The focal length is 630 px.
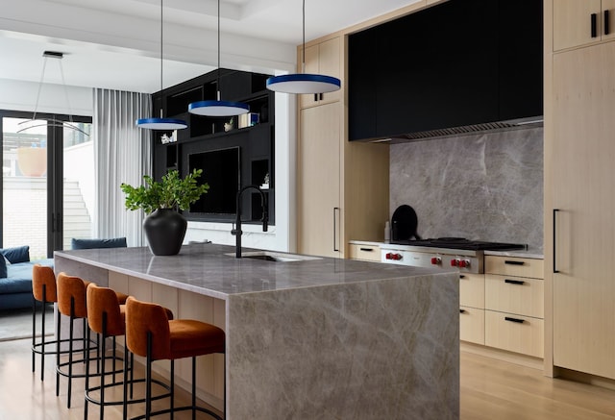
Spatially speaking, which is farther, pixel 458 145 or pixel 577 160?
pixel 458 145

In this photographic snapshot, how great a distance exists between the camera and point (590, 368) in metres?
4.05

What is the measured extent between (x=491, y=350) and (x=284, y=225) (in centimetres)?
263

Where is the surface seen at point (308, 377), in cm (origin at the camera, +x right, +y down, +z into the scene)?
(1, 72, 268)

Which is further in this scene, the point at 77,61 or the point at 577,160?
the point at 77,61

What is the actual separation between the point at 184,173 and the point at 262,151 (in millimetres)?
2356

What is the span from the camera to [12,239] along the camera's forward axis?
867 cm

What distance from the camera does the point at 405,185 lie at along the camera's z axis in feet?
20.4

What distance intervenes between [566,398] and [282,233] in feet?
11.5

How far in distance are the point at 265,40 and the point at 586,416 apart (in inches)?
178

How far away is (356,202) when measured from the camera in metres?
6.15

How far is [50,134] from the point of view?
29.5 feet

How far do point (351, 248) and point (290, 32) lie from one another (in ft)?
7.22

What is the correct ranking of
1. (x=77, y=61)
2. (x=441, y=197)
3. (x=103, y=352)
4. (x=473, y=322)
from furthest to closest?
(x=77, y=61)
(x=441, y=197)
(x=473, y=322)
(x=103, y=352)

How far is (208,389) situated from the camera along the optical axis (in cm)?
370

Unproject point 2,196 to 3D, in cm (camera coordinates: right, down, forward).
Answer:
(-416, -18, 852)

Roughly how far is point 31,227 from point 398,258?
5776 mm

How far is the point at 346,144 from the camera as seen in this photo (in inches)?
240

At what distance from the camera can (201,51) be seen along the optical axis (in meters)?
6.00

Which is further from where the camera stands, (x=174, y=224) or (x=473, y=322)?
(x=473, y=322)

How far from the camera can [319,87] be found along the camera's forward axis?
3.72m

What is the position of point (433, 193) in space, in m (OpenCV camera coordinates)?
(1.19, -0.15, 5.89)

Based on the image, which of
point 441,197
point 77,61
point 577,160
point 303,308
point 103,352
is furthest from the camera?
point 77,61
